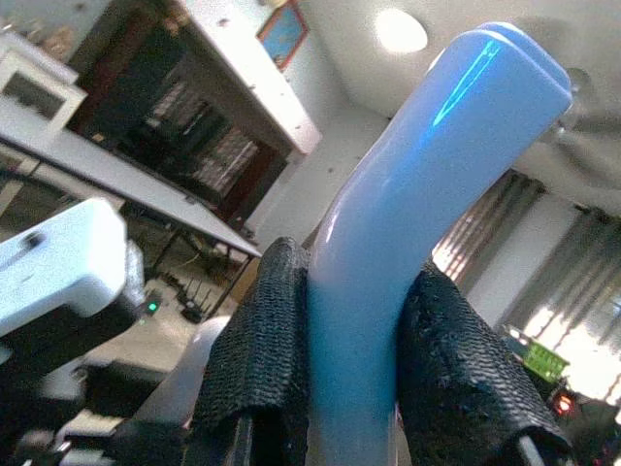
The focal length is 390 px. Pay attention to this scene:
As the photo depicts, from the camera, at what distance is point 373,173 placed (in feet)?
0.242

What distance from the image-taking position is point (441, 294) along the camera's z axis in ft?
0.235

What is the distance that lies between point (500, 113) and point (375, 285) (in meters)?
0.039

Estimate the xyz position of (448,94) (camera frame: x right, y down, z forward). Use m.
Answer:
(0.025, -0.025, 0.072)

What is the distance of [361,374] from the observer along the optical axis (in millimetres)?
71

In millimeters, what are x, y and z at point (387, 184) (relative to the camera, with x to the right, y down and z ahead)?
(14, -8, 72)

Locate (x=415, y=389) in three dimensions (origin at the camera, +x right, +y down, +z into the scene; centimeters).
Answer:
(1.7, 2.6, 6.4)

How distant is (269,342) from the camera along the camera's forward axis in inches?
2.40

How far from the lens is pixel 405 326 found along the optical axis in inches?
2.79

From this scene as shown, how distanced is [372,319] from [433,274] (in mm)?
16

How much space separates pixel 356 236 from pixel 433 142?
0.072 feet

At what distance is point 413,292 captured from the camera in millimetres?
73

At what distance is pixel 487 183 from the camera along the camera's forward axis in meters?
0.076

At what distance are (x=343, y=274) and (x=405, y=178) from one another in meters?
0.021

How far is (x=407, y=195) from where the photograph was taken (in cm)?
7.2

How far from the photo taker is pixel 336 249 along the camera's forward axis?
0.072 m

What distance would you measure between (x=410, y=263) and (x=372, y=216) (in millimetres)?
11
